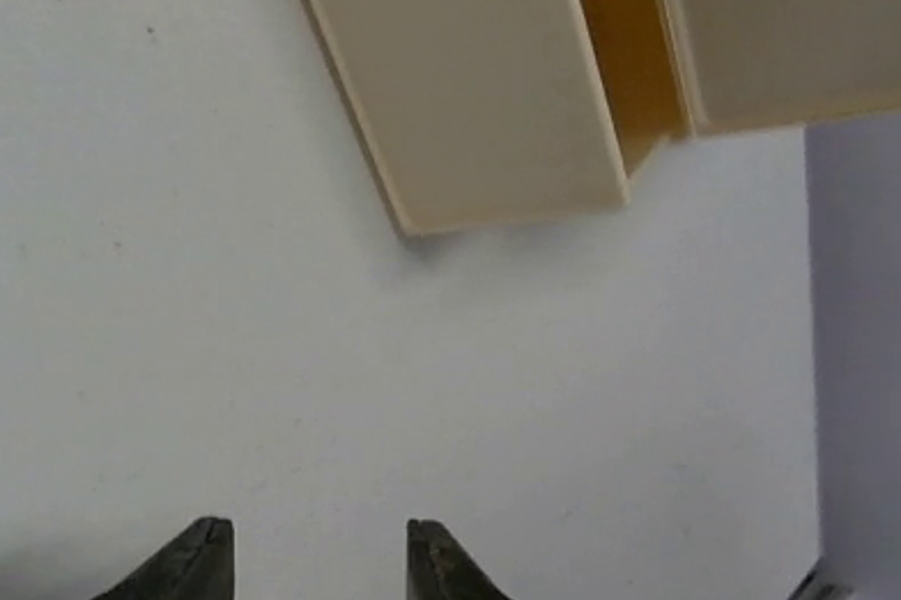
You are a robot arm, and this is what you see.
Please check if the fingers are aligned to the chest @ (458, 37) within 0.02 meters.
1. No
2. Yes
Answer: 1.
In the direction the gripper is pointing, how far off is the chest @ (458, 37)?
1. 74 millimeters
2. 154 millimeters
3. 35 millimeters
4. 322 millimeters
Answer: 2.
